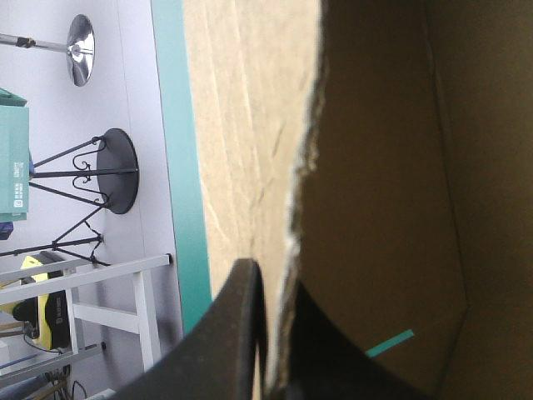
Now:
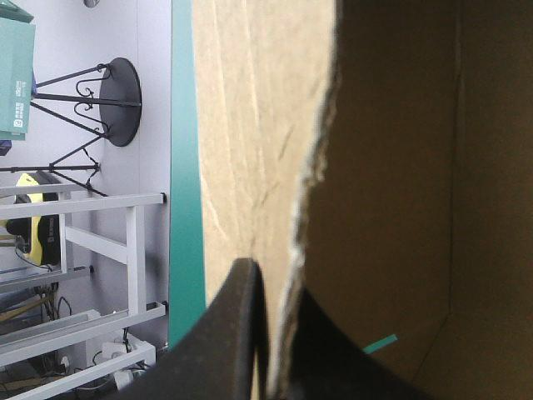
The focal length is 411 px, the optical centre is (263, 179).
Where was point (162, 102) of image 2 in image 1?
[158, 163]
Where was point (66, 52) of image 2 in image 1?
[60, 132]
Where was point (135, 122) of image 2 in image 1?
[133, 188]
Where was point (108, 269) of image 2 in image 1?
[121, 343]
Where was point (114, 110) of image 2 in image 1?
[112, 179]
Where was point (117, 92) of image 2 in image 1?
[114, 162]
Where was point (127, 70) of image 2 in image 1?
[121, 139]
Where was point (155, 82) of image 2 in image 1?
[149, 146]
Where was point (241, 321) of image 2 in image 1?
on the gripper
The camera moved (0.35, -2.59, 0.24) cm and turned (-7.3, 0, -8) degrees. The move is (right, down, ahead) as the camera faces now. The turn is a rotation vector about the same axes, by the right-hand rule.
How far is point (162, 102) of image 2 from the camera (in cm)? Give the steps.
In image 1: (158, 163)
Lens distortion: small
Corrected for the turn = (158, 163) rotated by (7.3, 0, 8) degrees = (163, 95)
Shift in y = 95 − 102 = -7 px, too small to triangulate
Depth ≈ 168.1 cm
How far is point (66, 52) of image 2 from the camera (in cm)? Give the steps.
In image 1: (60, 132)
Lens distortion: small
Corrected for the turn = (60, 132) rotated by (7.3, 0, 8) degrees = (67, 49)
Shift in y = 49 − 52 = -3 px, too small to triangulate
Depth ≈ 227.5 cm
